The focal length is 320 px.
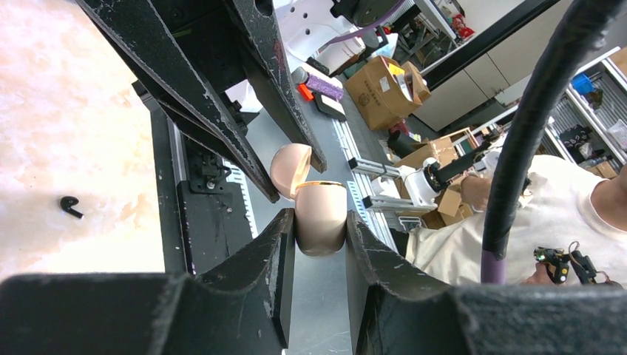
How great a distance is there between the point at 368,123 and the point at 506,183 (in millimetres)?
3396

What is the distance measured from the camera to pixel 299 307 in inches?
21.95

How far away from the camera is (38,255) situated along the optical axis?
34.7 centimetres

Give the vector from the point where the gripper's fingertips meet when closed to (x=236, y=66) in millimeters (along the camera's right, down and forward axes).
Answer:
(-45, -81, 27)

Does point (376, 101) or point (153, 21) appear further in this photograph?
point (376, 101)

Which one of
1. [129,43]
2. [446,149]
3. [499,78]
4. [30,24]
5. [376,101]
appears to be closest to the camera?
[129,43]

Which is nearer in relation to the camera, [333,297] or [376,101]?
[333,297]

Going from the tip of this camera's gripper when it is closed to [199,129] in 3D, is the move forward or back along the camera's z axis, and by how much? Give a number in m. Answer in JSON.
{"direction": "forward", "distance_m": 0.027}

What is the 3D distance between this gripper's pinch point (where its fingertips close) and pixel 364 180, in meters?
0.823

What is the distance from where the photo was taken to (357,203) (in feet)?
2.823

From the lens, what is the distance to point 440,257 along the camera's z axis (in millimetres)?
1010

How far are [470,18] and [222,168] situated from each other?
15.648ft

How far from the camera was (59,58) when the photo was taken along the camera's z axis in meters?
0.475

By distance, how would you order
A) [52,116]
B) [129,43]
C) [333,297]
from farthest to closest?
[333,297] > [52,116] > [129,43]

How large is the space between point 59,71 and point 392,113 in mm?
3051

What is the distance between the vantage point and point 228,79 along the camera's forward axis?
0.181 metres

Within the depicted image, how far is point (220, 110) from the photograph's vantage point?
13.8 cm

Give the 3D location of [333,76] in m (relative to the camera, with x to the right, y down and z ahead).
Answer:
(0.051, -0.357, 1.129)

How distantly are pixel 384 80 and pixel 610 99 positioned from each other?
211.1cm

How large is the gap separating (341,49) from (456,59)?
3.836m

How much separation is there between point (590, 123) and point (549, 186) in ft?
9.363

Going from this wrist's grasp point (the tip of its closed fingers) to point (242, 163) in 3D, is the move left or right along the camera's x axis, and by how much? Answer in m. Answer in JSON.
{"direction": "left", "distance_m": 0.035}

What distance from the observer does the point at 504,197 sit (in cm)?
9.4

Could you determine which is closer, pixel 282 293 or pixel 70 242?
pixel 282 293

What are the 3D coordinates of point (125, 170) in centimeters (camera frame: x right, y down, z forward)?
(-28.3, -1.0, 46.3)

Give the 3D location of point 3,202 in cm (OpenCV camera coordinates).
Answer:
(-34.7, 2.7, 34.8)

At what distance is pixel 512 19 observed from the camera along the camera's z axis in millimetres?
3868
